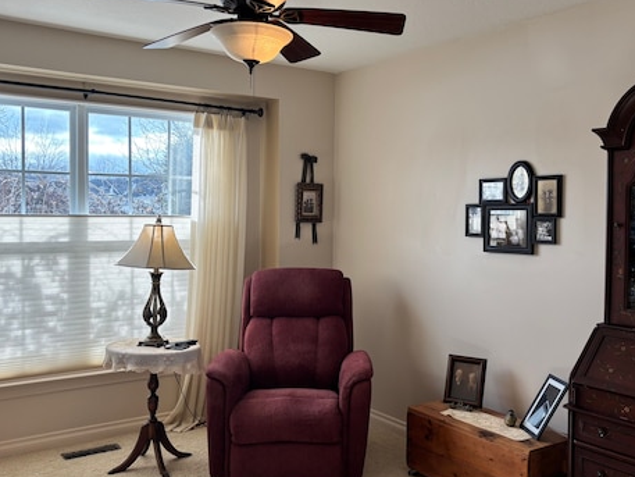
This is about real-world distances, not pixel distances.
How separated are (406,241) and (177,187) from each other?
1.65m

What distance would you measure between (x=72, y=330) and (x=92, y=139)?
123 cm

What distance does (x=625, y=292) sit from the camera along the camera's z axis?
2858mm

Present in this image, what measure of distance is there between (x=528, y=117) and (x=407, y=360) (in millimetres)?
1805

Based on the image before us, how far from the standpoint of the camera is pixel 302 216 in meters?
4.92

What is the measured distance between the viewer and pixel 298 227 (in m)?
4.93

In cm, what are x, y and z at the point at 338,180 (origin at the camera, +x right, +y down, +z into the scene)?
(16, -45, 509)

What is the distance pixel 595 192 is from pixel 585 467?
1.31 m

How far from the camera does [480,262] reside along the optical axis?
12.9 feet

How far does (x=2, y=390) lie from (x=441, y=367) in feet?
8.76

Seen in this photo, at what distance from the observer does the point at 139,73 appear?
4.27 meters

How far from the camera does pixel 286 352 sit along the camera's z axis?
4.06 m

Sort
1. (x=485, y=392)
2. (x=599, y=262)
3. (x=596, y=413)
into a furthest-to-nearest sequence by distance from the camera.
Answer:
(x=485, y=392) > (x=599, y=262) > (x=596, y=413)

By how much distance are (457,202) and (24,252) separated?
2.68 m

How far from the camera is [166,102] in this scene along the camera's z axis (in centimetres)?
460

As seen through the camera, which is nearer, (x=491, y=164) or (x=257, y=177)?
(x=491, y=164)

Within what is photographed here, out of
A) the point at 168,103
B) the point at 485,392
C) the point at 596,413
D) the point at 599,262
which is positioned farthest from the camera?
the point at 168,103

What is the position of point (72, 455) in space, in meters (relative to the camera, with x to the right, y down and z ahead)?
(-1.47, 1.30, 4.06)

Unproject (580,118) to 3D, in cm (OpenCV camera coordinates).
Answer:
(134, -61, 336)

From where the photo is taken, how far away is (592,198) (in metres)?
3.31

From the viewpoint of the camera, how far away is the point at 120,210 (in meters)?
4.51

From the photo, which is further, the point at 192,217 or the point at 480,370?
the point at 192,217
